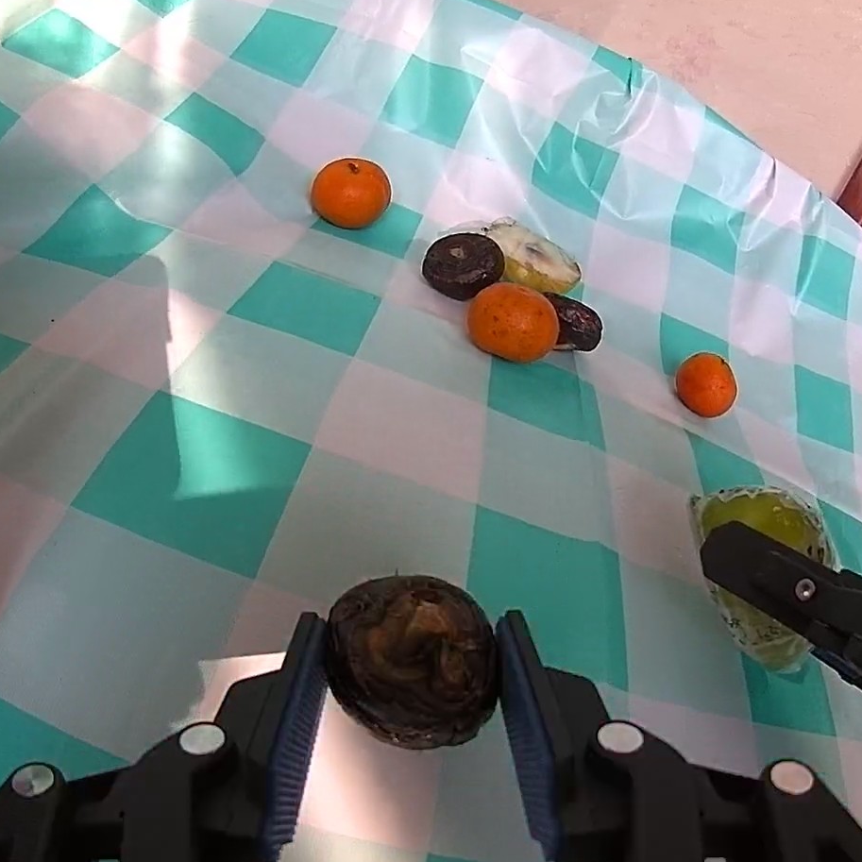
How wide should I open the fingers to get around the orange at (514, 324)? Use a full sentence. The estimated width of the orange at (514, 324) is 0.042 metres.
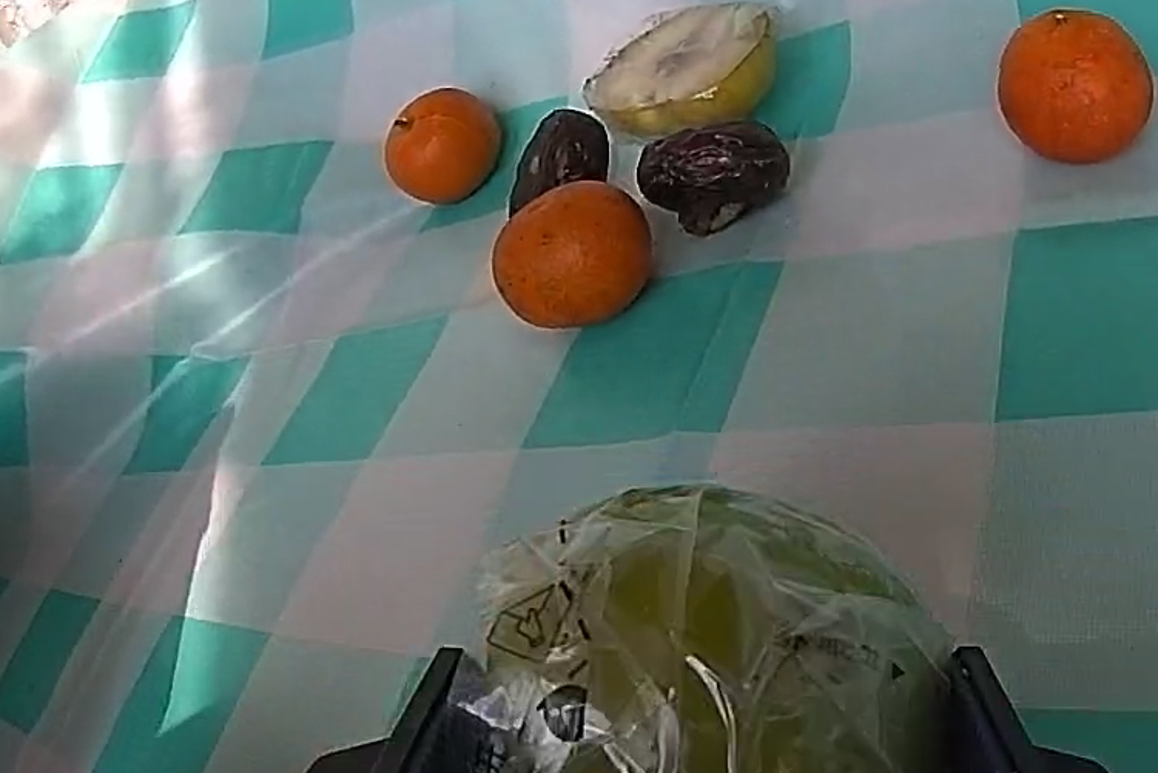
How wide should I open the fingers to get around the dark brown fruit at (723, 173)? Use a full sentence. The estimated width of the dark brown fruit at (723, 173) is 0.026 metres.
